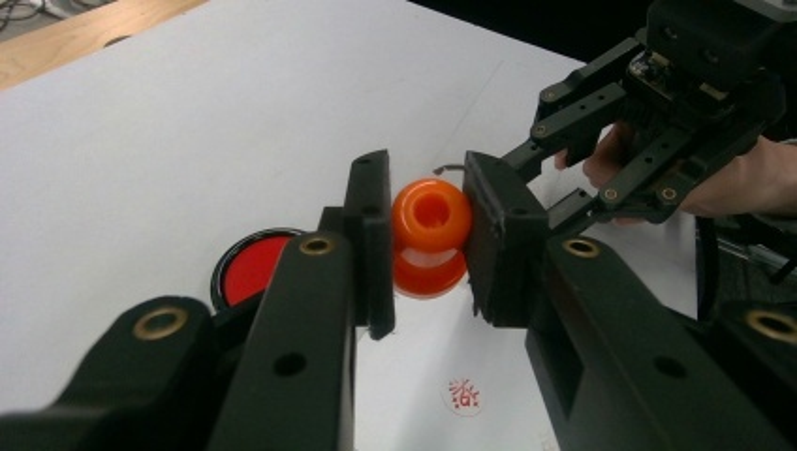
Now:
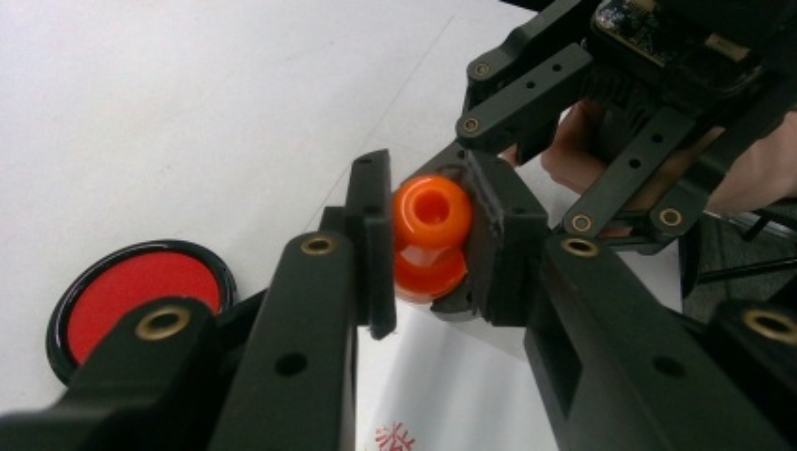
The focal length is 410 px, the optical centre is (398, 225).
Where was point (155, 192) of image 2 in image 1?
[271, 192]
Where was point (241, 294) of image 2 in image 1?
hidden
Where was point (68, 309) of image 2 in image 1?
[224, 271]
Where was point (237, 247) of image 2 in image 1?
hidden
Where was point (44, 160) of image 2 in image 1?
[188, 162]
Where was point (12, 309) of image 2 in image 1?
[178, 270]
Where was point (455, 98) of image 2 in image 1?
[506, 130]
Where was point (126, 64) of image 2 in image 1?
[241, 90]
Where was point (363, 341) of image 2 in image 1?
[438, 315]
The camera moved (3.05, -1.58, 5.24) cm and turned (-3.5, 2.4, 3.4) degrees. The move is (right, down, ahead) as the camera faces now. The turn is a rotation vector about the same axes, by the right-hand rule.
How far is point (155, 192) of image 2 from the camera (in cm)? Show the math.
Same point in image 1: (271, 192)
Lens distortion: small
With the camera's turn undone = (271, 192) rotated by (3.5, -2.4, -3.4) degrees = (249, 174)
Shift in x = 249 − 155 = 94 px
Pixels from centre = 249 − 398 = -149 px
Depth = (focal length × move right − pixels from centre × move ahead) / shift = (410 × 3.05 − (-149) × 5.24) / 94 = (1250.5 − (-780.76)) / 94 = 2031.26 / 94 = 21.6 cm
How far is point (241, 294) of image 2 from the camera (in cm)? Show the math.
Same point in image 1: hidden, so can't triangulate
Depth ≈ 18.7 cm
